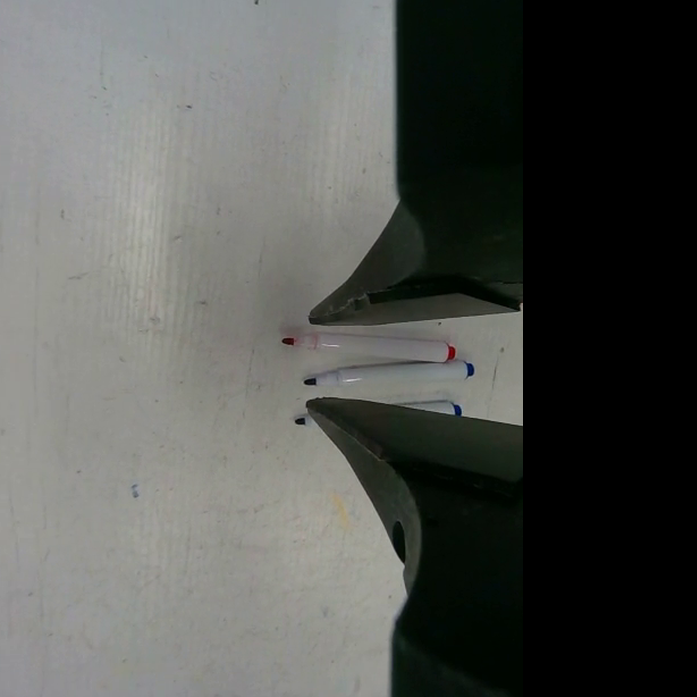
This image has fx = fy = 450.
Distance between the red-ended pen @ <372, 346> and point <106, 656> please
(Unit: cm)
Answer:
21.0 centimeters
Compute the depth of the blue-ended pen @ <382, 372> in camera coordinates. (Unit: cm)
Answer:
21.5 centimeters
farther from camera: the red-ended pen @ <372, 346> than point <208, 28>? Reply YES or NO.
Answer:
YES
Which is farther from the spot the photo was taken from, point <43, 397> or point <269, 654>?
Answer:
point <269, 654>
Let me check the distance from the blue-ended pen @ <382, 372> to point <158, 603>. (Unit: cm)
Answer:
16.5 centimeters
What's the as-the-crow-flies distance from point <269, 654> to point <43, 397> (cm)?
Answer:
18.7 centimeters
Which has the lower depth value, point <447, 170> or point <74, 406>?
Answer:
point <447, 170>
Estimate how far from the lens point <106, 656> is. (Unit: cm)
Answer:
23.1 centimeters
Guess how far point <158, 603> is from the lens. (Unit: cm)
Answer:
23.0 centimeters
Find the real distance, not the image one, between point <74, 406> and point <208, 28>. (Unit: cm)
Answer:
17.1 centimeters
